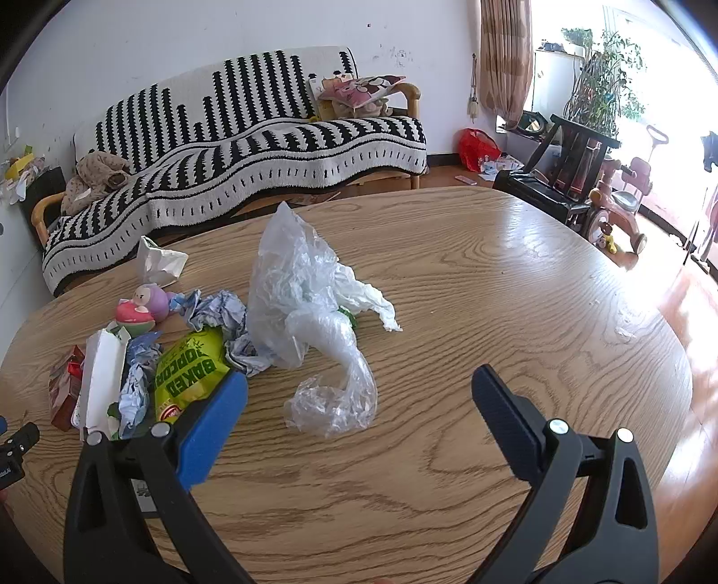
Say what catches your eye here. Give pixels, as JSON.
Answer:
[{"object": "thin clear crumpled plastic bag", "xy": [314, 332]}]

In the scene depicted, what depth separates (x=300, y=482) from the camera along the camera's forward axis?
0.14 meters

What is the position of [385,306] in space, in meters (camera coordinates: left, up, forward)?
(-0.021, -0.009, 0.226)

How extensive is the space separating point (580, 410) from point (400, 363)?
156 mm

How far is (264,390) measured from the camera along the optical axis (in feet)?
0.61

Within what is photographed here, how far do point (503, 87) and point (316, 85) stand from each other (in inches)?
60.53

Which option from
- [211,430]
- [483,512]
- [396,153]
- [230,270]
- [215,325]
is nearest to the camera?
[211,430]

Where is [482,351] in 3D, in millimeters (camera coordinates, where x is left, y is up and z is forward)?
(-98, -45, 203)

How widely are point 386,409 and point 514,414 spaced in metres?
0.11

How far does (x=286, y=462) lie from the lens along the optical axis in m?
0.15

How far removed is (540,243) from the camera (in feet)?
1.04

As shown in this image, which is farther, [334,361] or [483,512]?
[334,361]

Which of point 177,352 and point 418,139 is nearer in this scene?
point 177,352

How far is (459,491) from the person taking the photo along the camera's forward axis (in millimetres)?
127

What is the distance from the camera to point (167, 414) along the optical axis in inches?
5.26

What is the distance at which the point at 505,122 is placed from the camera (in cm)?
193.5

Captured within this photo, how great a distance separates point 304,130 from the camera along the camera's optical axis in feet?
2.74

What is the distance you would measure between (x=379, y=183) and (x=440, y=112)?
3.987 feet
